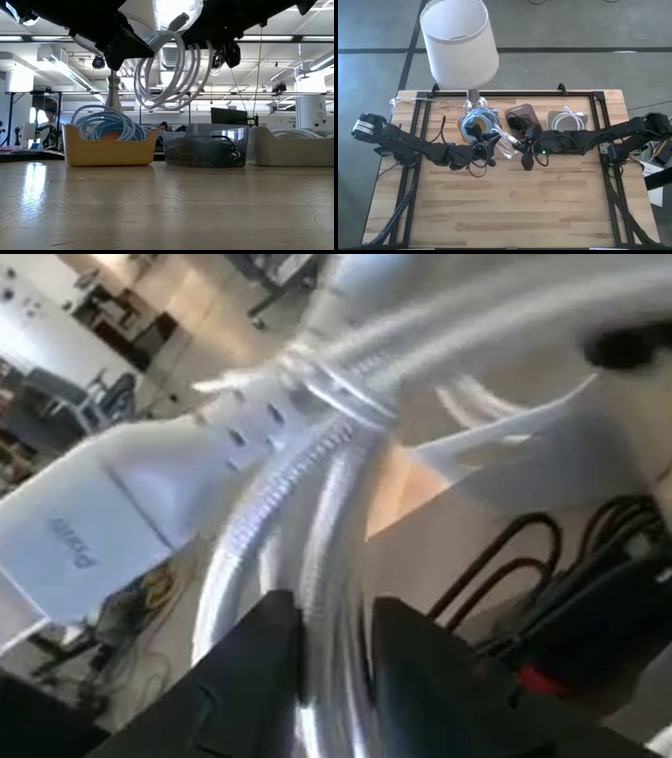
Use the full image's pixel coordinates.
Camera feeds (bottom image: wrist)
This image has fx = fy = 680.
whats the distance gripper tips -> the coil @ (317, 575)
0.4 in
